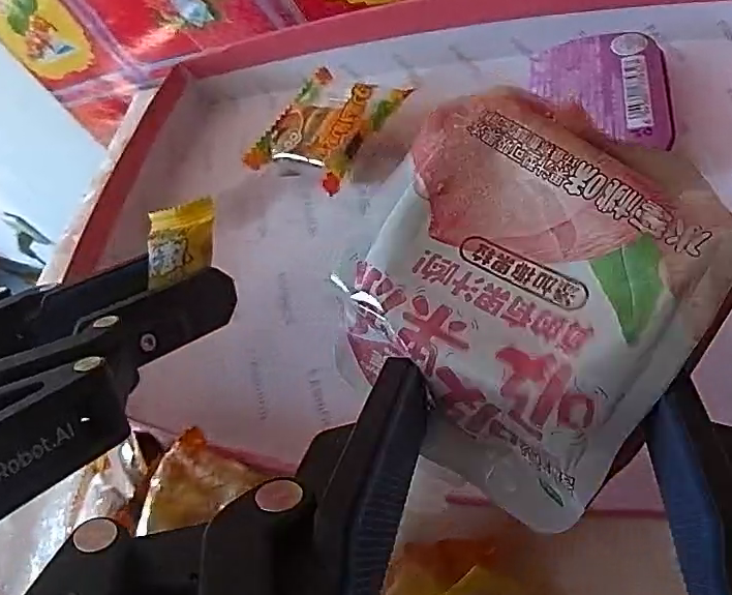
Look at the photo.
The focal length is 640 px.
the point at (562, 455) camera distance	10.3cm
the point at (221, 377) camera range	22.9cm
distance to the point at (3, 99) minus distance to the point at (665, 479)	42.4cm
the point at (603, 24) distance to camera	20.0cm
the point at (296, 275) depth estimate	23.1cm
